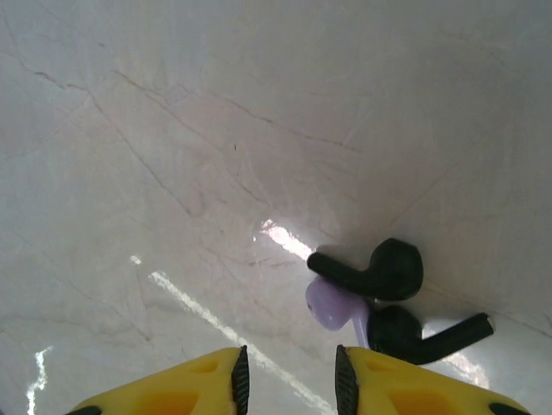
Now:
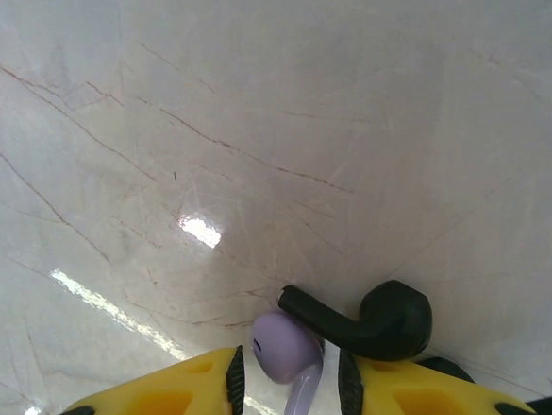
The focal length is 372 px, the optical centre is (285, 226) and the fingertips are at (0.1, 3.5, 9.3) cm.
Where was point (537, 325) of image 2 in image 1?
[527, 262]
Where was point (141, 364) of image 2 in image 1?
[211, 299]
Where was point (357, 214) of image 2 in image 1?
[366, 169]
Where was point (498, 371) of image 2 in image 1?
[497, 306]
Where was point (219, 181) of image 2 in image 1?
[265, 148]
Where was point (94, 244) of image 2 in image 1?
[181, 202]
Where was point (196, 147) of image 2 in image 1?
[249, 125]
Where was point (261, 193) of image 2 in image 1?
[295, 156]
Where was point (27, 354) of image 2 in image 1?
[136, 290]
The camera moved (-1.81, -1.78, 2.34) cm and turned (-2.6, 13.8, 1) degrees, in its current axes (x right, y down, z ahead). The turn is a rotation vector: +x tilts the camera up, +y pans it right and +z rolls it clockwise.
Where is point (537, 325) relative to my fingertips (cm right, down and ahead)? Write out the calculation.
Match in image 1: (527, 262)
Lens distortion: small
With the camera's turn undone = (527, 262) rotated by (2.6, -13.8, -1) degrees = (415, 239)
Shift in x = 415 - 537 = -122 px
Pixels from centre = 415 - 285 = 130 px
Depth = (focal length · move right - pixels from centre · move ahead) / shift = (372 · (-1.81) - 130 · 2.34) / (-122) = (-673.32 - 304.2) / (-122) = -977.52 / (-122) = 8.0 cm
Right of the camera = (x - centre x) · depth / focal length = (537 - 285) · 8.0 / 372 = 5.4 cm
Down from the camera = (y - centre y) · depth / focal length = (325 - 226) · 8.0 / 372 = 2.1 cm
From the fingertips = (right, down, depth) - fingertips = (5.4, 2.1, 8.0) - (0.1, 3.5, 9.3) = (5.3, -1.4, -1.3) cm
Between the fingers? no
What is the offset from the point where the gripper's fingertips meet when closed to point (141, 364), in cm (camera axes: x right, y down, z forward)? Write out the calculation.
Match in image 1: (211, 299)
Lens distortion: small
With the camera's turn undone = (211, 299) rotated by (2.6, -13.8, -1) degrees = (114, 289)
Shift in y = 289 - 364 = -75 px
Pixels from centre = 289 - 226 = 63 px
Depth = (focal length · move down - pixels from centre · move ahead) / shift = (372 · (-1.78) - 63 · 2.34) / (-75) = (-662.16 - 147.42) / (-75) = -809.58 / (-75) = 10.8 cm
Right of the camera = (x - centre x) · depth / focal length = (141 - 285) · 10.8 / 372 = -4.2 cm
Down from the camera = (y - centre y) · depth / focal length = (364 - 226) · 10.8 / 372 = 4.0 cm
From the fingertips = (right, down, depth) - fingertips = (-4.2, 4.0, 10.8) - (0.1, 3.5, 9.3) = (-4.3, 0.5, 1.5) cm
Between the fingers? maybe
